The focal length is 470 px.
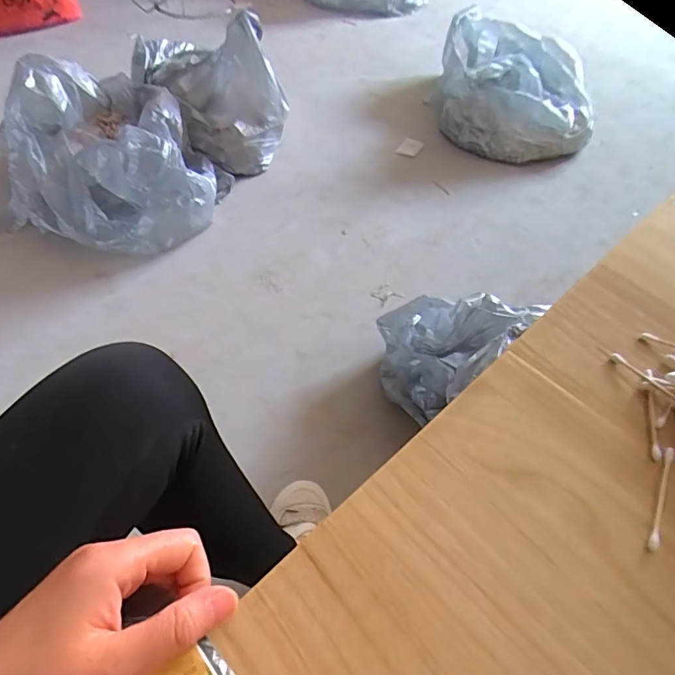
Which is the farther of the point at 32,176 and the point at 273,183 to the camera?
the point at 273,183

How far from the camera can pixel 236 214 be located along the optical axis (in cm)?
122.1

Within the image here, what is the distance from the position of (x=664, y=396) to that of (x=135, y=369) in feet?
1.201

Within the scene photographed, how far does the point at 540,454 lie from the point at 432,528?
0.086 meters

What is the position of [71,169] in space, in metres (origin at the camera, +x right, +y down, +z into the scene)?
(-0.612, -0.387, 1.081)

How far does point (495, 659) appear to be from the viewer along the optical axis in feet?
0.736

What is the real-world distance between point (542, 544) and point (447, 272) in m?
0.935

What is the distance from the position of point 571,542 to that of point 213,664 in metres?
0.196

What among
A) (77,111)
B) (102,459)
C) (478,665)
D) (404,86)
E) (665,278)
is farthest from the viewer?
(404,86)

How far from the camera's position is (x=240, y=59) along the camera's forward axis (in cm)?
117.9

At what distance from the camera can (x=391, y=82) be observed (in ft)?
5.503

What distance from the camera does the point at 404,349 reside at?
0.794m

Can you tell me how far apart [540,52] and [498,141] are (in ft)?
0.878

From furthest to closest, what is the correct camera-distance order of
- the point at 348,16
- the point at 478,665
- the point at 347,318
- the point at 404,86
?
the point at 348,16 > the point at 404,86 > the point at 347,318 > the point at 478,665

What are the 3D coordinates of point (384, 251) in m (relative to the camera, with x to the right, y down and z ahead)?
(0.115, -0.212, 1.171)

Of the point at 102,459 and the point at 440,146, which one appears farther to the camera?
the point at 440,146

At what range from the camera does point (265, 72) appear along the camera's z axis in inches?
48.33

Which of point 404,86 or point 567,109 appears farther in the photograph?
point 404,86

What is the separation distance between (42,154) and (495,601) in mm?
1258

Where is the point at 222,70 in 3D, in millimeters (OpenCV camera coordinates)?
(-299, -692, 1227)

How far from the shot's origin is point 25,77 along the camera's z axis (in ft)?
3.471

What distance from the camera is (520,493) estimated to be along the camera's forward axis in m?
0.276

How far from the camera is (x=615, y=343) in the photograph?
0.354 meters
